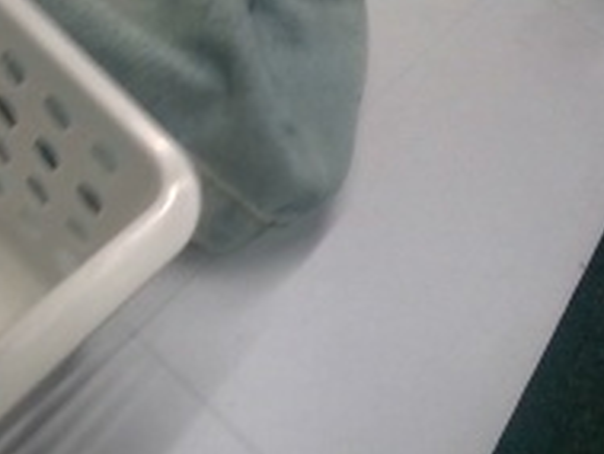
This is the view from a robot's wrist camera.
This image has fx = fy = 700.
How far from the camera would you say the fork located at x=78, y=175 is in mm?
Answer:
I'd need a view that shows the fork, and this one doesn't.
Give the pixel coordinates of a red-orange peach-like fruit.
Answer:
I can't see the red-orange peach-like fruit here.
Could you estimate how far the basket located at x=62, y=94 is from the camera in mm?
Answer:
Its depth is about 146 mm.
